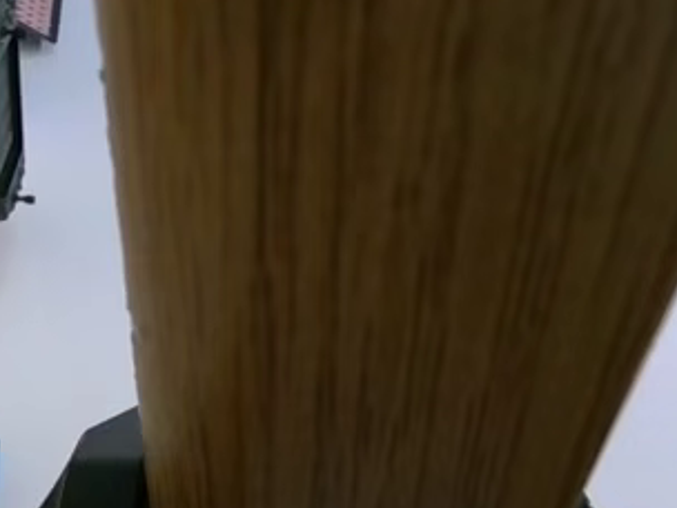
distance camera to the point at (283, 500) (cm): 5.7
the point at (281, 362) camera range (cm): 5.2
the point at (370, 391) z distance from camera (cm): 5.3
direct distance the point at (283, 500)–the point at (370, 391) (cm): 1.0
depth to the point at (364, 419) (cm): 5.4
